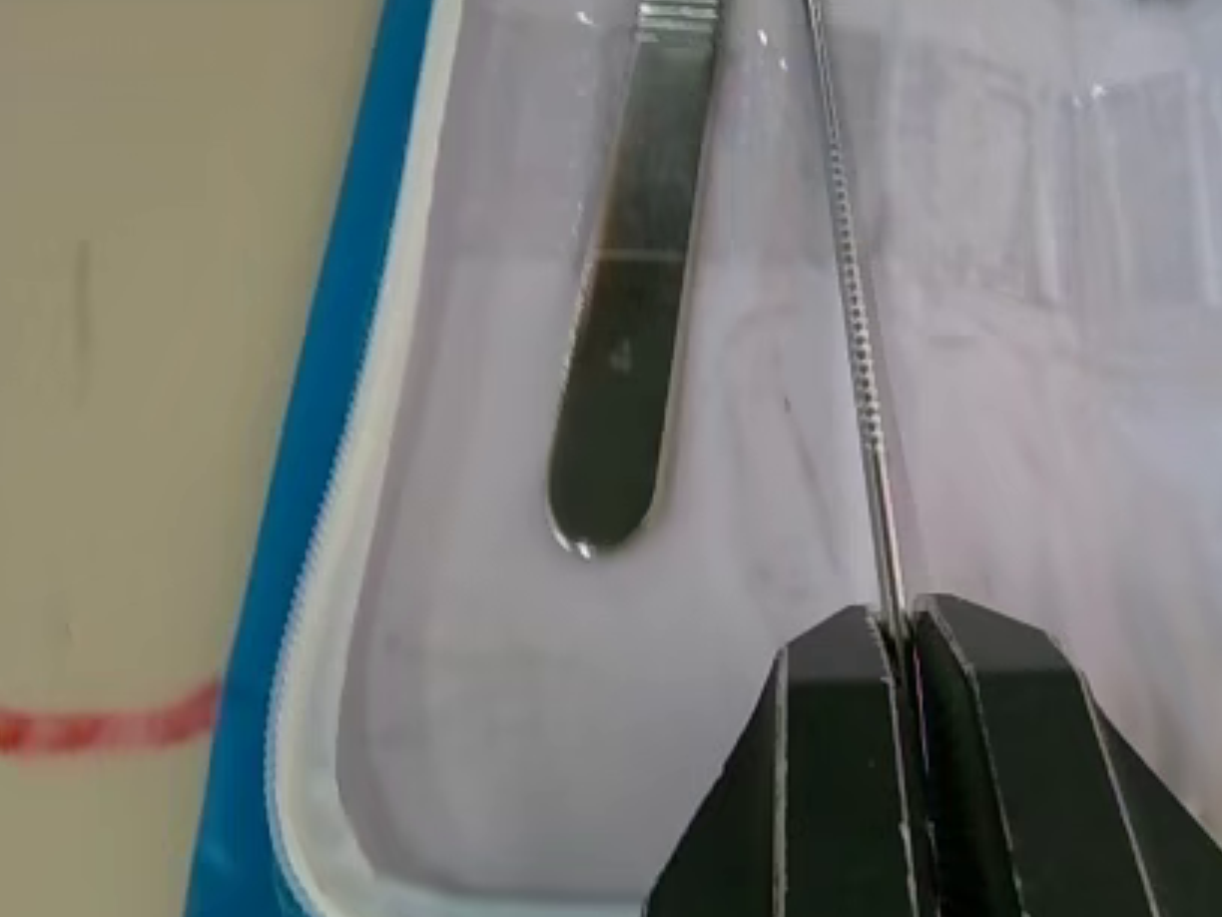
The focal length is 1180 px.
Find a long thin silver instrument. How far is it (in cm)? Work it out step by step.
Location: (615, 409)
Endpoints: (607, 197), (693, 210)
Apparent size = √((693 - 607)² + (210 - 197)²) = 87 px
Physical size ≈ 1.0 cm
Depth = focal length · physical size / apparent size = 1180 · 1.0 / 87 = 13.6 cm
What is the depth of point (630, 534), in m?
0.13
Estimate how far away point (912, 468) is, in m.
0.13
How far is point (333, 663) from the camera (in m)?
0.12
